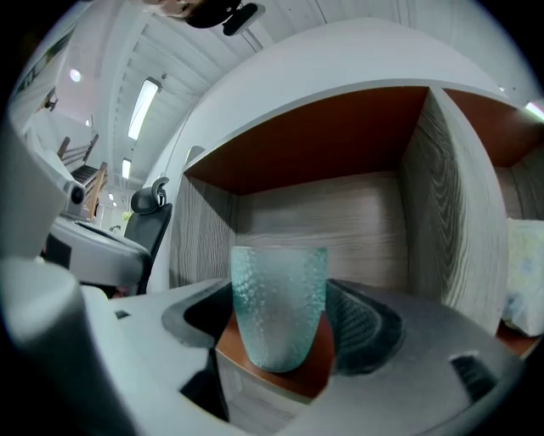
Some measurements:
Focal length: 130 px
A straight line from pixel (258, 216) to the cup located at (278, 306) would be 188 millimeters long.
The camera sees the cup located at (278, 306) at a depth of 68 millimeters.
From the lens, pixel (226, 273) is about 232 millimeters away.
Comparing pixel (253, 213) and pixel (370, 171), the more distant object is pixel (253, 213).
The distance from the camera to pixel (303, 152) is 136 millimeters.
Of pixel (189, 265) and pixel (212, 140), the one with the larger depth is pixel (212, 140).
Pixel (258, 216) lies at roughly 245 millimeters from the camera.
